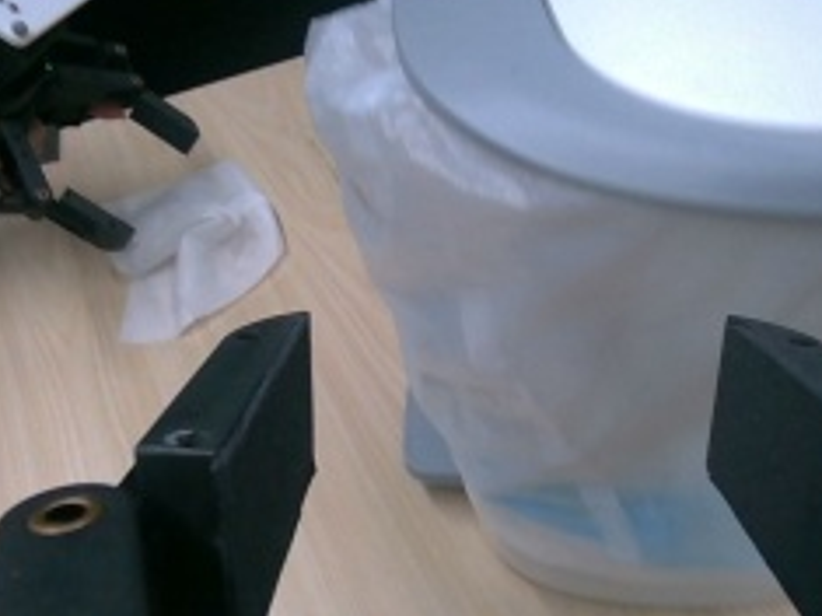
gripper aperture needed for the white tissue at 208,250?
9.7 centimeters
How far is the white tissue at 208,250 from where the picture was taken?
47.3 centimeters
